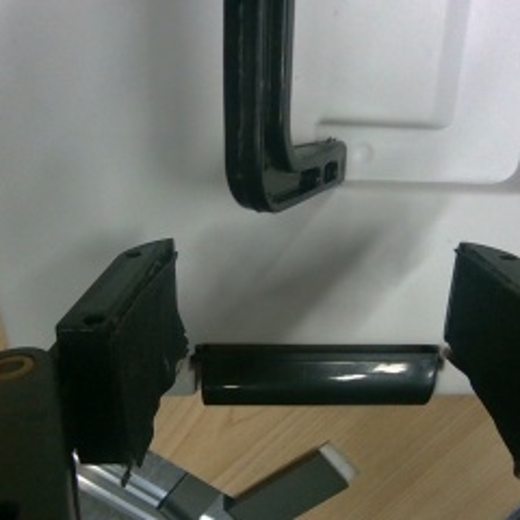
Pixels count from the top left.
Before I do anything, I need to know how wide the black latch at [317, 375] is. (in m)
Approx. 0.017m.
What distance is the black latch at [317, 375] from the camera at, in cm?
Approx. 13.0cm.
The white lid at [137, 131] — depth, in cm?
Approx. 11.0cm.
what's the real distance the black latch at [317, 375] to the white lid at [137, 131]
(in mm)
Approx. 79mm.
